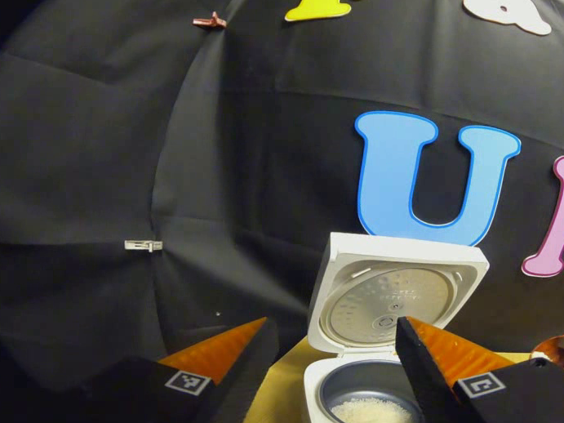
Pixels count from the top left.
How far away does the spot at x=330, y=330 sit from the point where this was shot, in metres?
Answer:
0.354m.
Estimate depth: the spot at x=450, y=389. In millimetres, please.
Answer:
58mm.
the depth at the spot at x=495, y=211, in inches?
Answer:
15.2in.
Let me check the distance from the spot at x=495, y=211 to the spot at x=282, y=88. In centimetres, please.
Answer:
57.1cm.
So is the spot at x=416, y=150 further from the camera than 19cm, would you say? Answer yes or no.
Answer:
Yes.
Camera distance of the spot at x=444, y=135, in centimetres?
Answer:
41.4cm.
